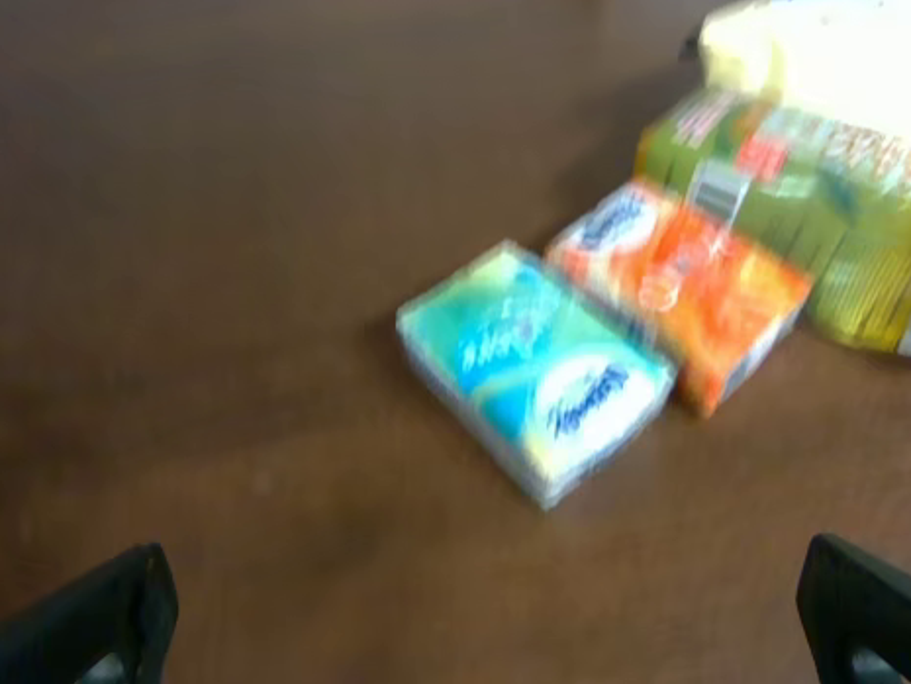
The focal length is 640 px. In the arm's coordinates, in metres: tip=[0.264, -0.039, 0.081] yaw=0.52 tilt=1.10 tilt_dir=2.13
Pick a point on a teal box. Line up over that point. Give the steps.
Teal box: pixel (553, 385)
Going straight down, the gripper lands at: (511, 682)
Gap right in the image ≈ 0.015 m
Gap up in the image ≈ 0.074 m
Image right, in the arm's axes = (cos(yaw), sin(yaw)) = (cos(0.52), sin(0.52)) = (0.868, 0.497)
Image up, in the arm's axes = (-sin(yaw), cos(yaw)) = (-0.497, 0.868)
Move = gap right × image right + gap up × image up = 0.015 × (0.868, 0.497) + 0.074 × (-0.497, 0.868) = (-0.024, 0.072) m
Target = tip + move = (0.264, -0.039) + (-0.024, 0.072) = (0.240, 0.033) m
Distance to move = √((-0.024)² + 0.072²) = 0.076 m
Lined up already (within 0.02 m)? 0.076 ≥ 0.02, so no
